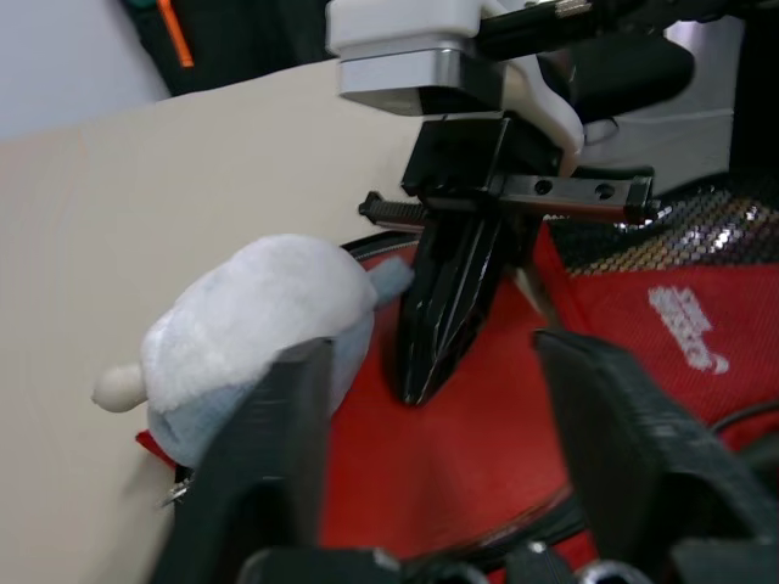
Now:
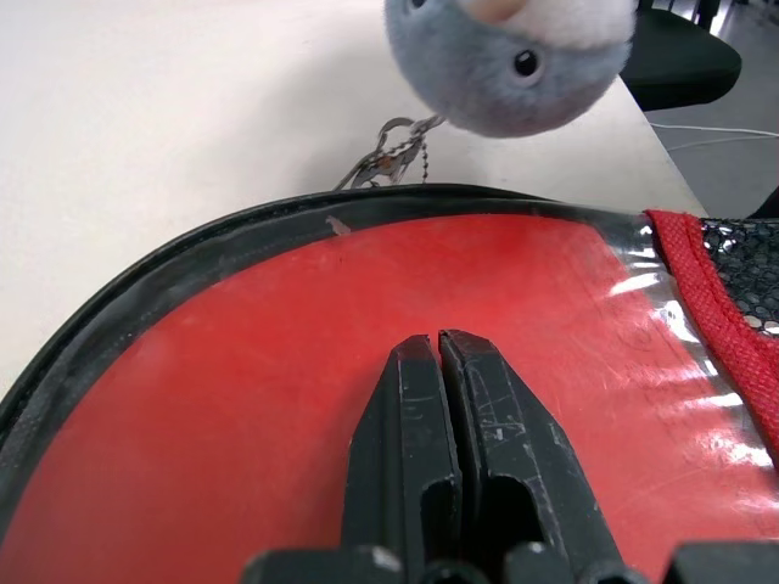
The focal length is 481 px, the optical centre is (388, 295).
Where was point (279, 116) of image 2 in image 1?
[316, 178]
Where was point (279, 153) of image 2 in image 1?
[321, 201]
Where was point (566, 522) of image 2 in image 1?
on the gripper
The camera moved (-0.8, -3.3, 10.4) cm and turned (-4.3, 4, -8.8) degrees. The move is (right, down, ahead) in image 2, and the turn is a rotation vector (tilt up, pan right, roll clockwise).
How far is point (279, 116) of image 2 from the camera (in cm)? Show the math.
In image 1: (316, 178)
Lens distortion: small
With the camera's turn undone = (316, 178) rotated by (4.3, -4, 8.8) degrees = (302, 125)
Parallax in x = 302 − 279 = 23 px
Pixels from centre = 302 − 388 = -86 px
Depth = (focal length × move right − pixels from centre × move ahead) ÷ parallax = (481 × (-0.8) − (-86) × 10.4) ÷ 23 = (-384.8 − (-894.4)) ÷ 23 = 509.6 ÷ 23 = 22.2 cm
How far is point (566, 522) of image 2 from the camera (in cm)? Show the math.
In image 1: it moves with the camera, so can't triangulate
Depth by eye ≈ 5.5 cm
